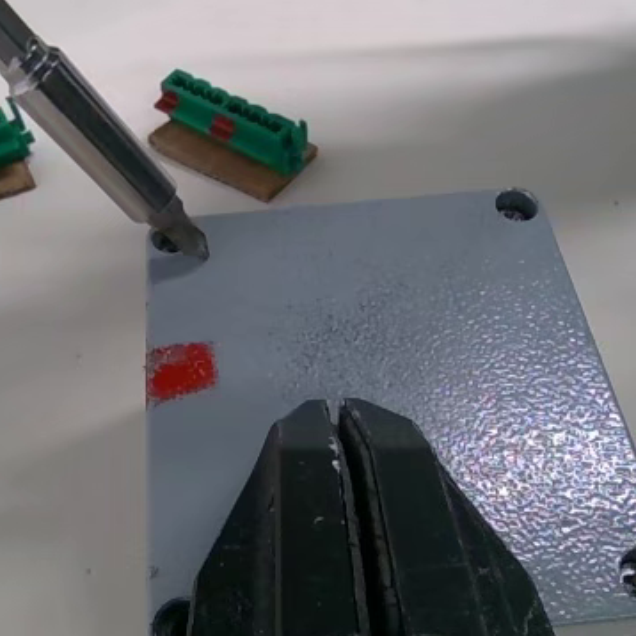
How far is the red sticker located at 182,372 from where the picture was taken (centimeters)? 11 cm
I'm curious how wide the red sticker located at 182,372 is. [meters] 0.01 m
